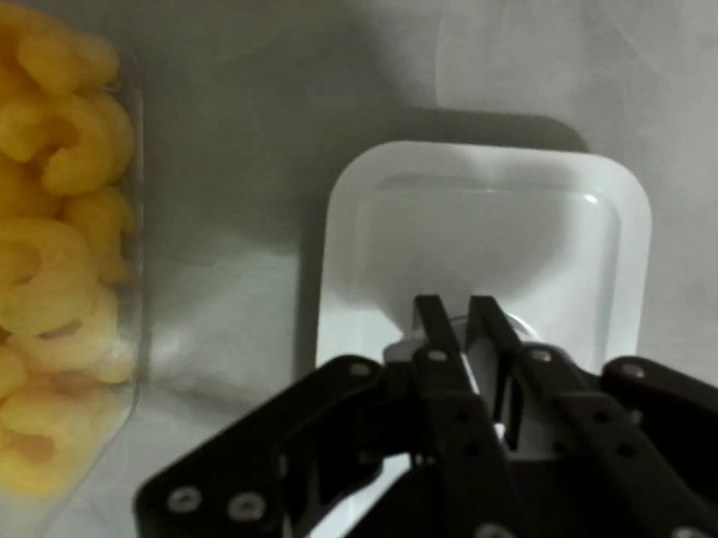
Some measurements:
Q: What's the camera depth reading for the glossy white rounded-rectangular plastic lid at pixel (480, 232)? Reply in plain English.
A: 207 mm.
